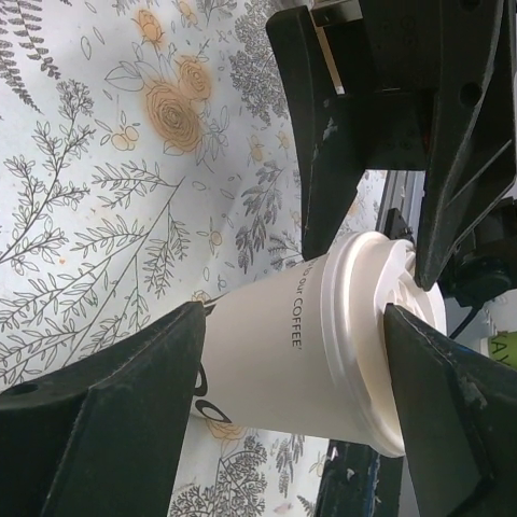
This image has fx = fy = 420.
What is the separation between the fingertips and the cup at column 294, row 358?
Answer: 0.7 inches
